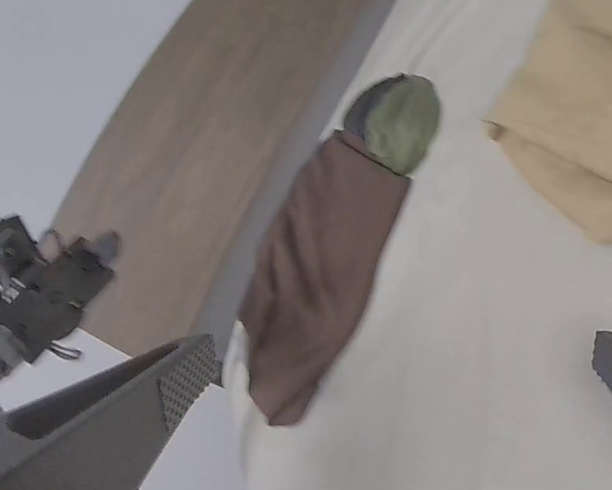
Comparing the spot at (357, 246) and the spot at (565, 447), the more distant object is the spot at (357, 246).
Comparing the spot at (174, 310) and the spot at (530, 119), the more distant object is the spot at (174, 310).
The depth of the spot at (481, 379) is 224 mm.
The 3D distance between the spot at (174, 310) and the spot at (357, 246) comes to 647 mm.
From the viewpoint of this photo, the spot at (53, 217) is 926 mm away.
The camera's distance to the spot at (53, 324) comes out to 326 mm.
